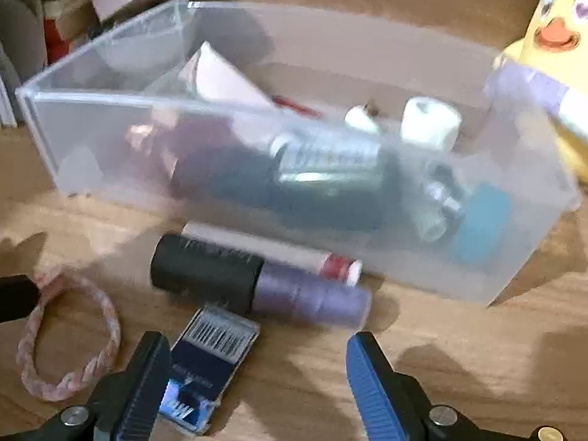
- Would a 0.0082m gap between the fingers be wide enough for the purple tube near <291, 292>? (yes/no)
= No
- What is the camera-frame offset (left/right, up/down, forward/back) of the blue barcoded card near <215, 343> relative to the purple tube near <291, 292>? In m, please. Roughly is fine. Positive means left and down and forward.
= [0.03, 0.02, 0.00]
